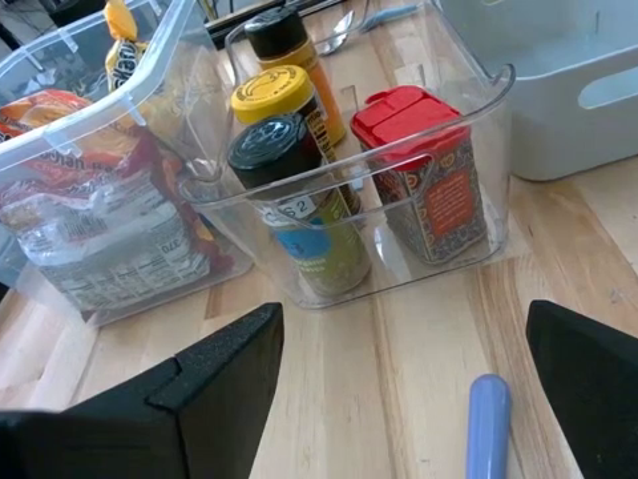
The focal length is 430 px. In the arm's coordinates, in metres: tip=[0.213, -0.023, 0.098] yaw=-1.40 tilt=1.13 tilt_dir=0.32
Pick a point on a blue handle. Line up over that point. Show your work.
Blue handle: at (488, 425)
Where the gripper would land: (469, 459)
Offset right in the picture ≈ 0.011 m
Offset up in the picture ≈ 0.013 m
Picture right, in the arm's axes = (cos(yaw), sin(yaw)) = (cos(-1.40), sin(-1.40)) = (0.170, -0.985)
Picture up, in the arm's axes = (-sin(yaw), cos(yaw)) = (0.985, 0.170)
Move = offset right × picture right + offset up × picture up = 0.011 × (0.170, -0.985) + 0.013 × (0.985, 0.170) = (0.015, -0.009) m
Goal = tip + move = (0.213, -0.023) + (0.015, -0.009) = (0.228, -0.032) m
Distance to move = √(0.015² + (-0.009)²) = 0.017 m
Lined up before the move (within 0.02 m)? 0.017 < 0.02, so yes
